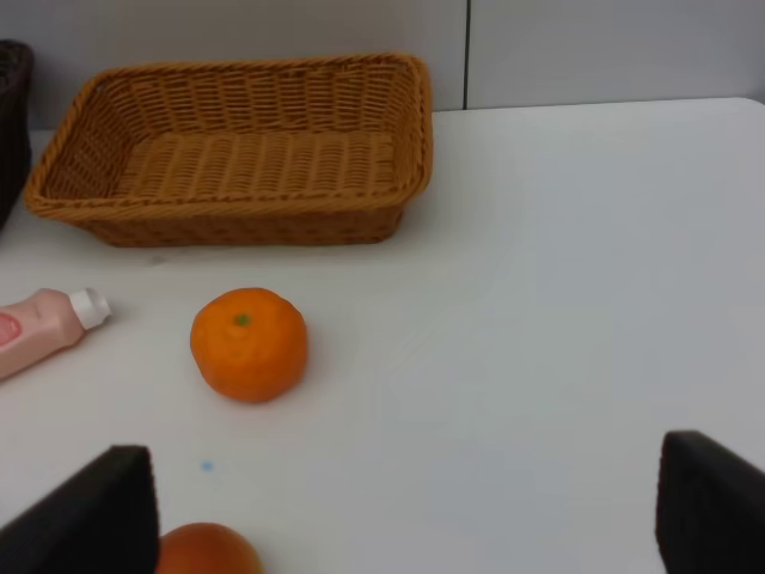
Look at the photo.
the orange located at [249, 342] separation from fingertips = 12.3 inches
